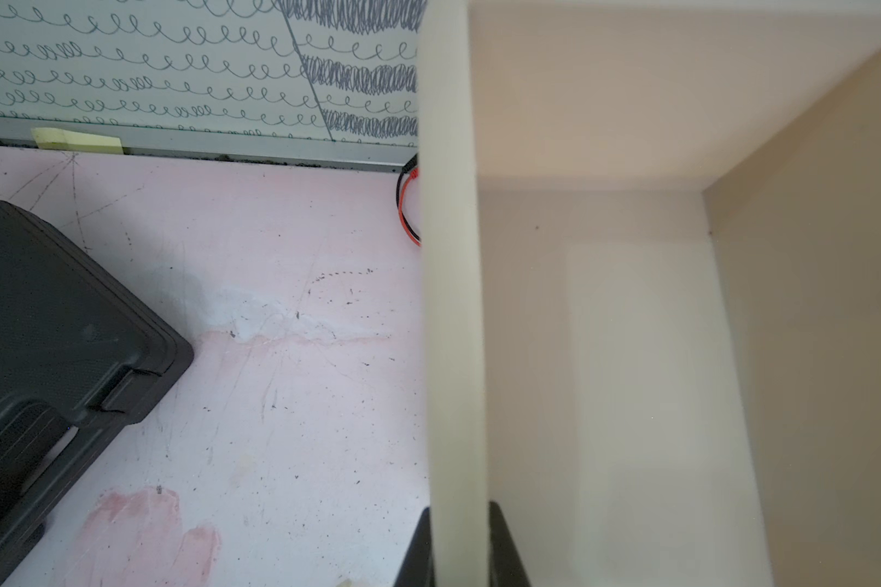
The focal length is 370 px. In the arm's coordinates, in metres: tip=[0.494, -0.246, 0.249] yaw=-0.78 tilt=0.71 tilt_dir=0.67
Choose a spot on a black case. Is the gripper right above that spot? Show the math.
Black case: pixel (60, 353)
Where the gripper would land: (461, 528)
Offset right in the image ≈ -0.257 m
Offset up in the image ≈ 0.065 m
Image right, in the arm's axes = (cos(yaw), sin(yaw)) = (cos(-0.78), sin(-0.78)) = (0.711, -0.703)
Image up, in the arm's axes = (-sin(yaw), cos(yaw)) = (0.703, 0.711)
Move = offset right × image right + offset up × image up = -0.257 × (0.711, -0.703) + 0.065 × (0.703, 0.711) = (-0.137, 0.227) m
New position = tip + move = (0.494, -0.246) + (-0.137, 0.227) = (0.357, -0.019) m
Length of the move = √((-0.137)² + 0.227²) = 0.265 m
Lined up (within 0.02 m)? 0.265 ≥ 0.02, so no
